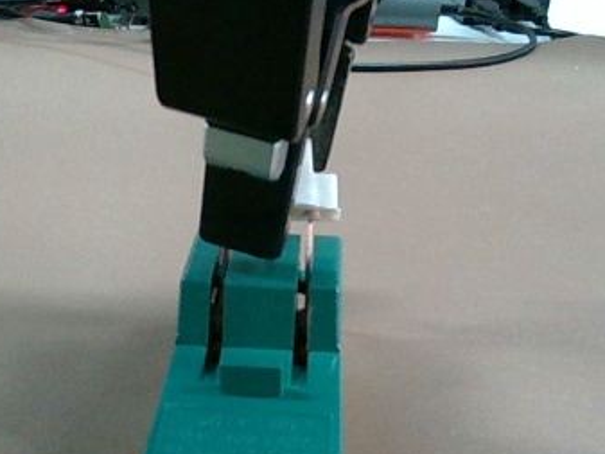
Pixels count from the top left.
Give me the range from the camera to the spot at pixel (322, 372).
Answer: Its depth is about 168 mm.
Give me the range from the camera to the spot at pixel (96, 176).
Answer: Its depth is about 345 mm.
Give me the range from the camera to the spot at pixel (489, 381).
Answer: Its depth is about 213 mm.
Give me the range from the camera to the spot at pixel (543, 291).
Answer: Its depth is about 260 mm.
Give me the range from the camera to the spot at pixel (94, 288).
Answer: Its depth is about 257 mm.
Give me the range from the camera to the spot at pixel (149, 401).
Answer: Its depth is about 203 mm.
